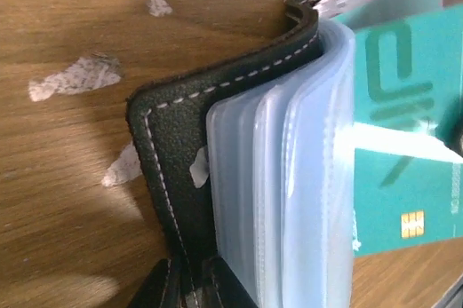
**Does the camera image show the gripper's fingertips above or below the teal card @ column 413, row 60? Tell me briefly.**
The gripper's fingertips appear below the teal card @ column 413, row 60 in the camera image.

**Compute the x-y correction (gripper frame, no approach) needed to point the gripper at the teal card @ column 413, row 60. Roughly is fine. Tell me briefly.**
About 0.07m to the right and 0.05m up.

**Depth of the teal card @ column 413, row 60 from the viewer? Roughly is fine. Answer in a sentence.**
Its depth is about 0.10m.

